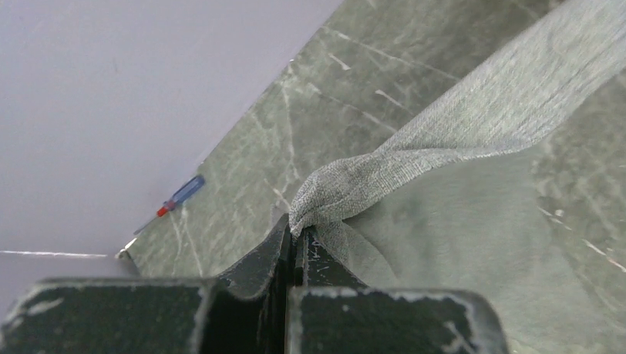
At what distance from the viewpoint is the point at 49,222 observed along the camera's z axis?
0.48 m

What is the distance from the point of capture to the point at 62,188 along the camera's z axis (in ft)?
1.51

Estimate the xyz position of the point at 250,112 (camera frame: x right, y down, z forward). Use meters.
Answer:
(-0.110, -0.112, 0.583)

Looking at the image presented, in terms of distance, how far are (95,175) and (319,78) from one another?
0.37 meters

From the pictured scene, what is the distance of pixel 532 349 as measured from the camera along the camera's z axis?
0.37m

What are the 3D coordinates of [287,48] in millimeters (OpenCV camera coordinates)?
(-42, -217, 562)

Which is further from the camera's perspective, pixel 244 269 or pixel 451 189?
pixel 451 189

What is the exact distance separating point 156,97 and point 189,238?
241 millimetres

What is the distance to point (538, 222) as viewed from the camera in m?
0.40

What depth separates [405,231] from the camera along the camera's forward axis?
413 mm

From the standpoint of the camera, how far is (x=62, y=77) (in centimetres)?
37.2

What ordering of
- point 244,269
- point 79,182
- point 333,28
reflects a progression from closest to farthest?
point 244,269 < point 79,182 < point 333,28

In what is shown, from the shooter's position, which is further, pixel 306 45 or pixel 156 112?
pixel 306 45

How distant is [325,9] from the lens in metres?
0.56

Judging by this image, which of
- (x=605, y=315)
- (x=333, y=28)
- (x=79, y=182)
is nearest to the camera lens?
(x=605, y=315)

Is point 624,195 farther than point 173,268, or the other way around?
point 173,268

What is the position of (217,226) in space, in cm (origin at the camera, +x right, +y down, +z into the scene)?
(-15.9, 8.3, 55.3)

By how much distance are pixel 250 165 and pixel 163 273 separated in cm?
24.3

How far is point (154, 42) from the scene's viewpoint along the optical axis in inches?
16.29

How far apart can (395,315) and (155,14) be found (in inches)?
18.10

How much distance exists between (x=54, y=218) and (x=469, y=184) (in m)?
0.58

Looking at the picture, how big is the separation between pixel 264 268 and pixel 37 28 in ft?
1.30

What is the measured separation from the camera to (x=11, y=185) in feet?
1.35
